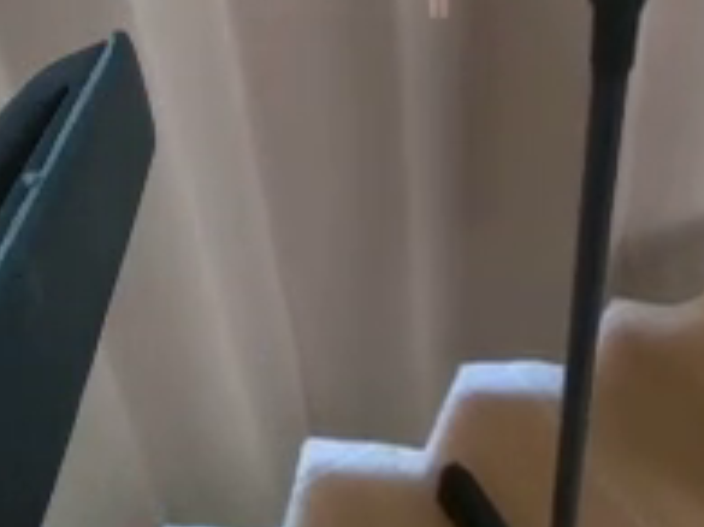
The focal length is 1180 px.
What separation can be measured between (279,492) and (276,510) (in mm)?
29

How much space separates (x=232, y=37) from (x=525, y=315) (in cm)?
58.7

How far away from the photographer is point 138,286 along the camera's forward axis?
100.0 centimetres

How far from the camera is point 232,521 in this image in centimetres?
128.2

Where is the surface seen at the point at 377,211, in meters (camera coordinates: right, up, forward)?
(0.024, 0.050, 1.076)

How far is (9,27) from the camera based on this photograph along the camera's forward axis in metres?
0.799

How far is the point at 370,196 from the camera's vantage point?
1065 mm

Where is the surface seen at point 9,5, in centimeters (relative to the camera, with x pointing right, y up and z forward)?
(-22.1, 17.0, 78.6)

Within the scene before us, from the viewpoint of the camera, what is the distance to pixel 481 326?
1.372m

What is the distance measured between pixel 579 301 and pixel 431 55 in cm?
24.8

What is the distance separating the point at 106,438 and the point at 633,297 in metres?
0.673

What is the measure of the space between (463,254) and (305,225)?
8.80 inches

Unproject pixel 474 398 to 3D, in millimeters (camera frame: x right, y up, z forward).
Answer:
(150, -159, 1444)

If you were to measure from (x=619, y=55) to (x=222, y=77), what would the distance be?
14.10 inches

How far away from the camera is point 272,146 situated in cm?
101.6

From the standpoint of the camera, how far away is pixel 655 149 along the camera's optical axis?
1266 mm

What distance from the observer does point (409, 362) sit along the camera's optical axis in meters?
1.239

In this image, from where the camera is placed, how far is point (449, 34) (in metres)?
1.002
